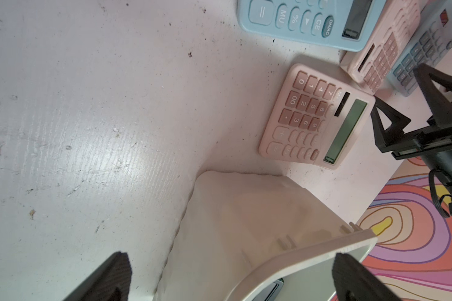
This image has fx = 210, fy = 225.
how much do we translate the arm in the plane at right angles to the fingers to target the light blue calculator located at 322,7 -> For a straight-on approach to the light blue calculator located at 322,7, shift the end effector 7.6 cm right and 11.4 cm up.
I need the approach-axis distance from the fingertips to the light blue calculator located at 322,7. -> The along-axis distance from the fingertips to the light blue calculator located at 322,7 works out to 17.1 cm.
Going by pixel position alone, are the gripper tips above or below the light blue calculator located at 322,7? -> In the image, the gripper tips are below the light blue calculator located at 322,7.
